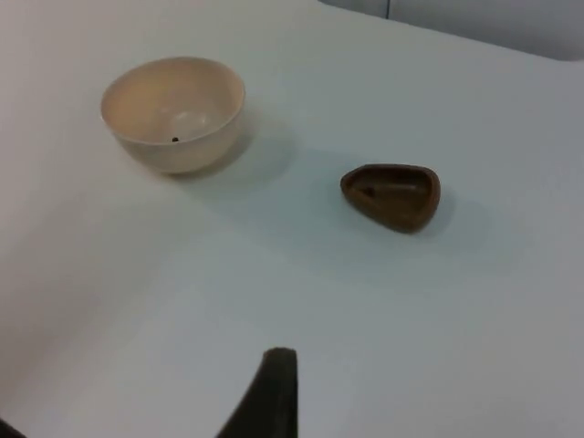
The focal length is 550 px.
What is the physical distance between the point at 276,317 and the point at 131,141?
21.8cm

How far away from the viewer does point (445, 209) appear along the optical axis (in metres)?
0.543

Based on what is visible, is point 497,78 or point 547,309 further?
point 497,78

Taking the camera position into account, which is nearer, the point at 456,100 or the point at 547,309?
the point at 547,309

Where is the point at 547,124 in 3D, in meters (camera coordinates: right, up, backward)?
(0.284, 0.122, -0.621)

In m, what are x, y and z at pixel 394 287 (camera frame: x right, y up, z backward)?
(0.090, -0.046, -0.484)

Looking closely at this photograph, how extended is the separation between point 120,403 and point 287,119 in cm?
36.5

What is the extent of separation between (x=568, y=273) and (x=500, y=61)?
334mm

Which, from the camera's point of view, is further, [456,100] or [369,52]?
[369,52]

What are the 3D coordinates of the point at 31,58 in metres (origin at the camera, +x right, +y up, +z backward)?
(-0.347, 0.236, -0.751)

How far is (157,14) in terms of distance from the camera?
81.9 centimetres

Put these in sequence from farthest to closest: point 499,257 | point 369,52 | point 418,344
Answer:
point 369,52 > point 499,257 > point 418,344

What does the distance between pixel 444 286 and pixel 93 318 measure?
0.992 ft

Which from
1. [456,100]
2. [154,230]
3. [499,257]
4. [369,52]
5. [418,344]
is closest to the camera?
[418,344]

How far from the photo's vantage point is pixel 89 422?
41.7cm

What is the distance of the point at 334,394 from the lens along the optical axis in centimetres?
42.2

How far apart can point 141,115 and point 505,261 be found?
15.88 inches

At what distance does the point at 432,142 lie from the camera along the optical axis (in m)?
0.609

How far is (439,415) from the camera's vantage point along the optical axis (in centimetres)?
40.9

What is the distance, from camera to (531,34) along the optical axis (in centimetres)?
72.9

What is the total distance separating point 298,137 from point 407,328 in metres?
0.265

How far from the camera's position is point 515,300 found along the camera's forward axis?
47.1 centimetres

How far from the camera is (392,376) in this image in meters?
0.430
